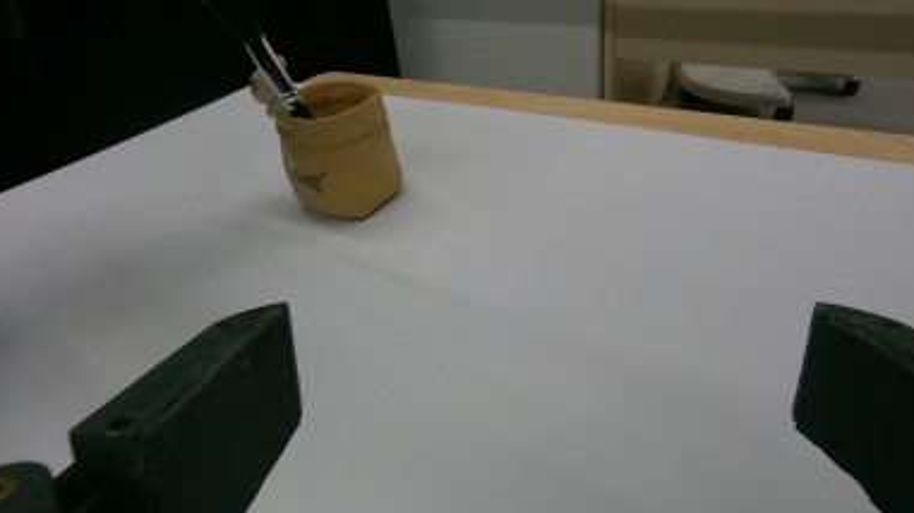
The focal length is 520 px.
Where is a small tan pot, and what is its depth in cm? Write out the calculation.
Position in the image: (341, 164)
Edge pixels: (283, 162), (390, 134)
Size in the image = sqrt((390 - 283)^2 + (162 - 134)^2) = 111 px
Physical size ≈ 7.7 cm
Depth = focal length * physical size / size in the image = 520 * 7.7 / 111 = 36.1 cm
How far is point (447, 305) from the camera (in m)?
0.293
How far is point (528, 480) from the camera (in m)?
0.207
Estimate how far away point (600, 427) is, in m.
0.222
